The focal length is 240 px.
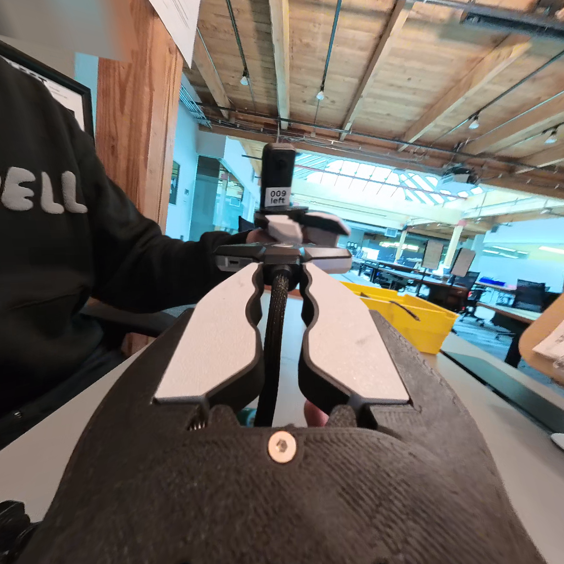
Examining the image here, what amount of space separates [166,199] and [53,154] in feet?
2.21

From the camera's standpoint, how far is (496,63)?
2.59m

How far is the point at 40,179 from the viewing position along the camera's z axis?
0.27 metres

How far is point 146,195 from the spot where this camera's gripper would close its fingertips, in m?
0.84

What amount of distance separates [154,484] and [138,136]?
953 millimetres

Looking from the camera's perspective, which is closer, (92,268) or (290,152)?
(290,152)

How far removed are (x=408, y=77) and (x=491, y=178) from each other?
3141 millimetres

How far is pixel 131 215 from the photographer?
411 millimetres

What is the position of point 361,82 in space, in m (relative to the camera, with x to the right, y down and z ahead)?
(1.192, -2.974, 3.536)

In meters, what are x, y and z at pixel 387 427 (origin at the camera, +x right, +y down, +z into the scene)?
(0.025, 0.035, 0.057)

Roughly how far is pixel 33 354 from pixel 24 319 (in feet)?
0.13

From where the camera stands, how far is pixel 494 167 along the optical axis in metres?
4.91

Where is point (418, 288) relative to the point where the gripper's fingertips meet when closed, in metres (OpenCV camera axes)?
(1.847, 0.089, 3.052)

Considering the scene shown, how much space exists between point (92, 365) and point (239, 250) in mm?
350

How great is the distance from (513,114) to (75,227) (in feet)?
18.54

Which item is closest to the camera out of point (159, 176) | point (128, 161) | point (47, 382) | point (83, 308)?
point (47, 382)

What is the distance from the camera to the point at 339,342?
3.11 inches

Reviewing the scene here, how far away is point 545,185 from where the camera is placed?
4.97m

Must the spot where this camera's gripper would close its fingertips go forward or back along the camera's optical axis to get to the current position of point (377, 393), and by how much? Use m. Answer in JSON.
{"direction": "back", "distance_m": 0.080}

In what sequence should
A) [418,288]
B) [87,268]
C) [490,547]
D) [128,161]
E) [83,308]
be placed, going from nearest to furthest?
[490,547], [87,268], [83,308], [128,161], [418,288]

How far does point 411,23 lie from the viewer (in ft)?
8.41

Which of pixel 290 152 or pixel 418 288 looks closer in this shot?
pixel 290 152

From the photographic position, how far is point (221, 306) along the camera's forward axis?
0.10 metres

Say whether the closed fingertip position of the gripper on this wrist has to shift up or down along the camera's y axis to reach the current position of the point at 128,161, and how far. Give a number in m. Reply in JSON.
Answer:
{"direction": "up", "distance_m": 0.377}

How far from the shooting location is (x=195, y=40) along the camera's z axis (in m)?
3.26

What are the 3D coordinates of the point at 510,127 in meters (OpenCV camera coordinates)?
(3.645, -2.466, 3.781)
